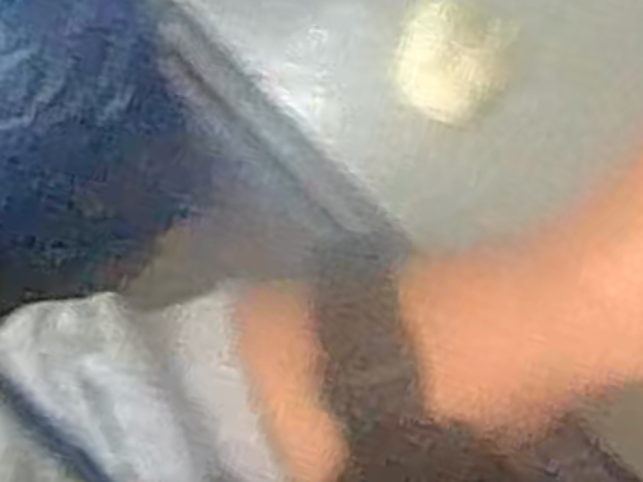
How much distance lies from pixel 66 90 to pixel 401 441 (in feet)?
2.647

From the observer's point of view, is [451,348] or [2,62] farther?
[2,62]

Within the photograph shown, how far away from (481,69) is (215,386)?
1.027 feet

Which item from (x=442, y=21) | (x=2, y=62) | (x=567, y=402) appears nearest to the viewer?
(x=567, y=402)

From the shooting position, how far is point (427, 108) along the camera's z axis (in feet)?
1.988

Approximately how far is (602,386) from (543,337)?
0.019m

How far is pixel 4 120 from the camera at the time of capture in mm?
1095

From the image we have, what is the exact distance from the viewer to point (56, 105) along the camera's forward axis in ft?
3.600

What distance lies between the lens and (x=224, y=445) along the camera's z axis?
339 mm

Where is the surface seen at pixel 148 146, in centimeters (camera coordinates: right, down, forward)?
(-14.6, -8.0, 111.5)

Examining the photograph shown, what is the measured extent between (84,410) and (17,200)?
2.647 feet

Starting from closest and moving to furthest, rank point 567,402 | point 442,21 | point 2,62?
point 567,402
point 442,21
point 2,62

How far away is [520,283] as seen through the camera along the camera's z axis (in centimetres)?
34.3

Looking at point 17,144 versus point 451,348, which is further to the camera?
point 17,144

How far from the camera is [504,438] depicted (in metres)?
0.340

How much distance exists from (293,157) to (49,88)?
1.349ft

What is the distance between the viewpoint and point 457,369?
339 millimetres

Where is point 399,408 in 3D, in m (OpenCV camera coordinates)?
(0.020, 0.044, 0.343)

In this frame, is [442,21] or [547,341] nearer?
[547,341]

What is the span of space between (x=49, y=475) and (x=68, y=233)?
814 millimetres

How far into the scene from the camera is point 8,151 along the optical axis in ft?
3.625

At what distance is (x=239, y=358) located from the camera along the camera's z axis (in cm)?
34.7

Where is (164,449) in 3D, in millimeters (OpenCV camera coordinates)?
(-40, 53, 338)
